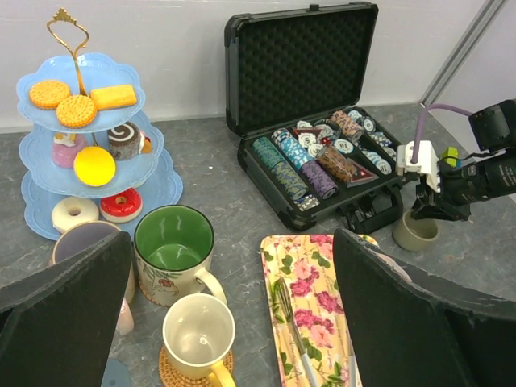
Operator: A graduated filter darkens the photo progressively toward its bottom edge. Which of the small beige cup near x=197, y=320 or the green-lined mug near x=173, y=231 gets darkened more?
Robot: The small beige cup.
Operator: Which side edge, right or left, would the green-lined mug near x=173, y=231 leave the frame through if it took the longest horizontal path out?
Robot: Right.
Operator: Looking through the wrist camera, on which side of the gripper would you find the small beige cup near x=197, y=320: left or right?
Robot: Left.
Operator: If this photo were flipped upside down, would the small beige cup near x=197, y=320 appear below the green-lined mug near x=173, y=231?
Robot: No.
